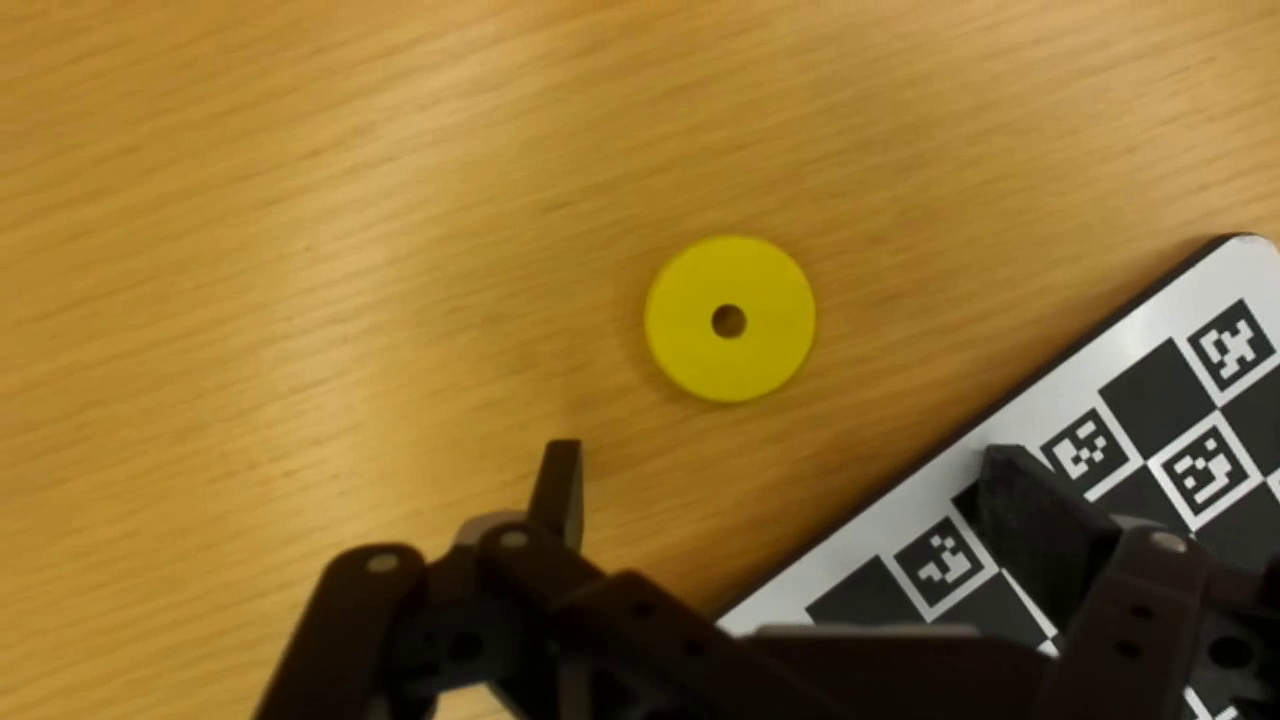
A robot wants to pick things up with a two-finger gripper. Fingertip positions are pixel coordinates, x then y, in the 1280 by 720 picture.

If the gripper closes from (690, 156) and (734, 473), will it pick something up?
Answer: Yes

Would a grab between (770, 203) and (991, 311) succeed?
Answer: No

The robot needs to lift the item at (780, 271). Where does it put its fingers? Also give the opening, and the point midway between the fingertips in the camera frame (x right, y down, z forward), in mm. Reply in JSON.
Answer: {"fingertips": [[671, 432], [786, 199]], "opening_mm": 58, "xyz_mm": [19, -10, 165]}

